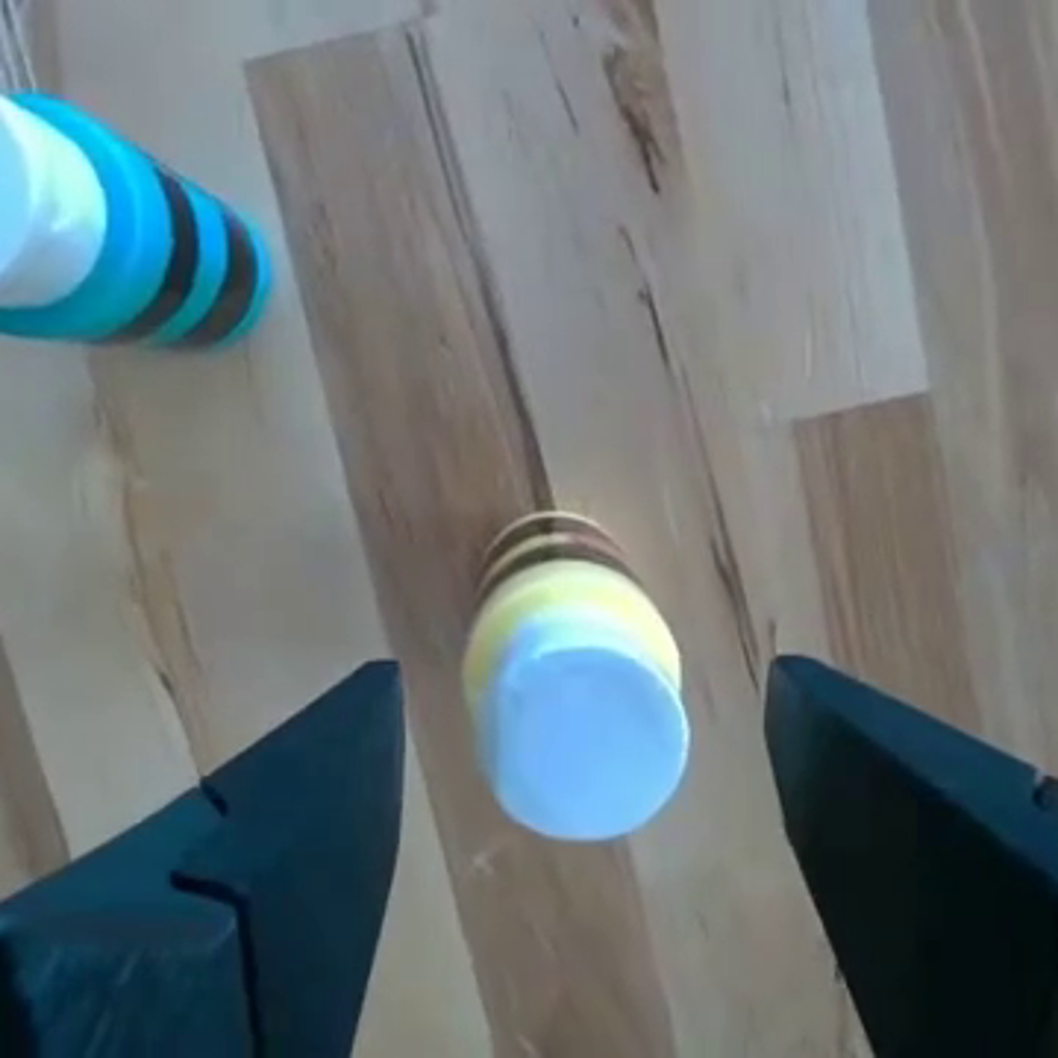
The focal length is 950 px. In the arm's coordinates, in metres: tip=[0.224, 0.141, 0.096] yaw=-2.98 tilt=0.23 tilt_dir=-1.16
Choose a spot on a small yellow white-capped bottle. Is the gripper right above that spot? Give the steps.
Small yellow white-capped bottle: pixel (565, 683)
Spot straight below the gripper: (602, 666)
Error right in the image ≈ -0.004 m
Error up in the image ≈ -0.002 m
Image right, in the arm's axes = (cos(yaw), sin(yaw)) = (cos(-2.98), sin(-2.98)) = (-0.987, -0.161)
Image up, in the arm's axes = (-sin(yaw), cos(yaw)) = (0.161, -0.987)
Move = error right × image right + error up × image up = -0.004 × (-0.987, -0.161) + (-0.002) × (0.161, -0.987) = (0.004, 0.003) m
Target = tip + move = (0.224, 0.141) + (0.004, 0.003) = (0.228, 0.144) m
Length of the move = √(0.004² + 0.003²) = 0.005 m
Lined up (within 0.02 m)? 0.005 < 0.02, so yes
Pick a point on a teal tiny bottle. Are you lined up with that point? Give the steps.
Teal tiny bottle: pixel (24, 201)
Spot straight below the gripper: (602, 666)
Error right in the image ≈ -0.068 m
Error up in the image ≈ 0.056 m
Image right, in the arm's axes = (cos(yaw), sin(yaw)) = (cos(-2.98), sin(-2.98)) = (-0.987, -0.161)
Image up, in the arm's axes = (-sin(yaw), cos(yaw)) = (0.161, -0.987)
Move = error right × image right + error up × image up = -0.068 × (-0.987, -0.161) + 0.056 × (0.161, -0.987) = (0.076, -0.044) m
Target = tip + move = (0.224, 0.141) + (0.076, -0.044) = (0.300, 0.097) m
Length of the move = √(0.076² + (-0.044)²) = 0.088 m
Lined up (within 0.02 m)? 0.088 ≥ 0.02, so no
